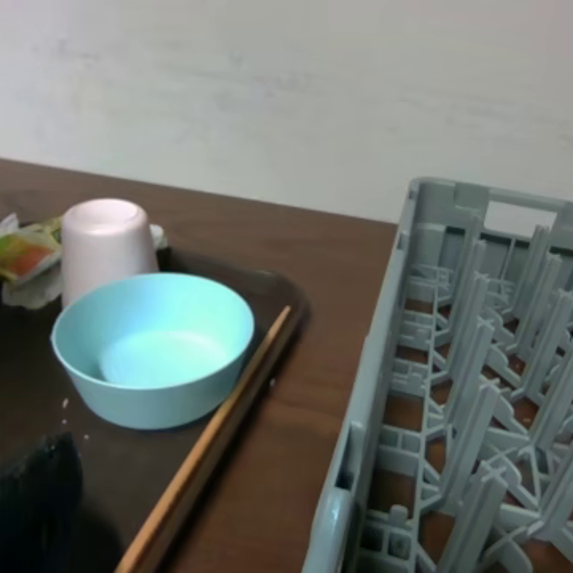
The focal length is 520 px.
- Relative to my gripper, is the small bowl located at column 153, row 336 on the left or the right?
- Left.
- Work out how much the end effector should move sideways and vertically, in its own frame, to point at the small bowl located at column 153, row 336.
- Left by 4.9 inches; down by 4.6 inches.
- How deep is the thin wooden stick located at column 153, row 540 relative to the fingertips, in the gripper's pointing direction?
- 3.9 inches.
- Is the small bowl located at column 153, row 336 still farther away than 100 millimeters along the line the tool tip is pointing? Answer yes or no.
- Yes.
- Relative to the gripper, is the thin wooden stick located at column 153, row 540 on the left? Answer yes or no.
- Yes.
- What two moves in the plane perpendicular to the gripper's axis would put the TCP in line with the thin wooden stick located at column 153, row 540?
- Left by 3.2 inches; down by 5.5 inches.
